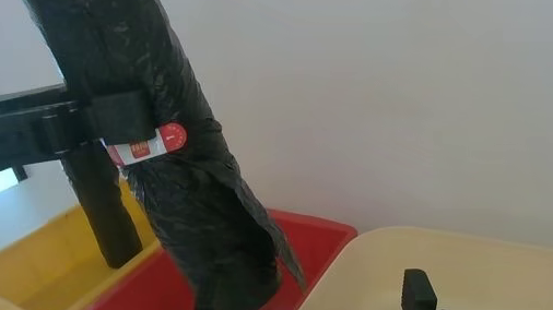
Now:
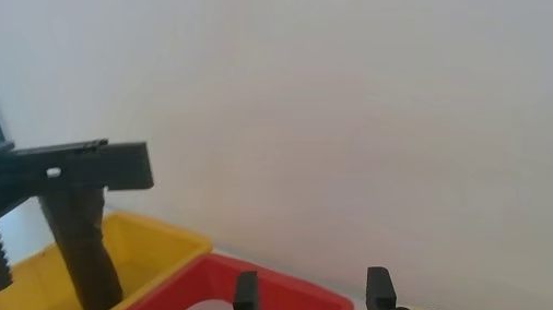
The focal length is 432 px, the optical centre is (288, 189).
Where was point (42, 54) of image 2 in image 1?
[35, 42]
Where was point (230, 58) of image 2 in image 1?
[221, 34]
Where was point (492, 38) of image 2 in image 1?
[447, 2]
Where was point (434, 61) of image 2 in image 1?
[401, 25]
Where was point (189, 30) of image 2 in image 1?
[182, 10]
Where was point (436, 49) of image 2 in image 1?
[403, 14]
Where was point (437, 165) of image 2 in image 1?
[409, 114]
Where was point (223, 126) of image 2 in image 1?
[217, 97]
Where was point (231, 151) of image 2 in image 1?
[225, 120]
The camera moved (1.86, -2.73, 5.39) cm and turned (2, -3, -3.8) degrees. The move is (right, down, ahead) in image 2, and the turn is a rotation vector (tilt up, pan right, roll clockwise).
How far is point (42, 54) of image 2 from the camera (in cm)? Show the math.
In image 1: (35, 42)
Lens distortion: small
Corrected for the turn = (35, 42) rotated by (-2, 3, 3.8) degrees = (76, 47)
Shift in x = 76 - 42 = 34 px
Pixels from centre = 76 - 288 = -212 px
Depth = (focal length · move right - pixels from centre · move ahead) / shift = (432 · 1.86 - (-212) · 5.39) / 34 = (803.52 - (-1142.68)) / 34 = 1946.2 / 34 = 57.2 cm
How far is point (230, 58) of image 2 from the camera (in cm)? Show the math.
In image 1: (221, 34)
Lens distortion: small
Corrected for the turn = (221, 34) rotated by (-2, 3, 3.8) degrees = (254, 48)
Shift in x = 254 - 230 = 24 px
Pixels from centre = 254 - 288 = -34 px
Depth = (focal length · move right - pixels from centre · move ahead) / shift = (432 · 1.86 - (-34) · 5.39) / 24 = (803.52 - (-183.26)) / 24 = 986.78 / 24 = 41.1 cm
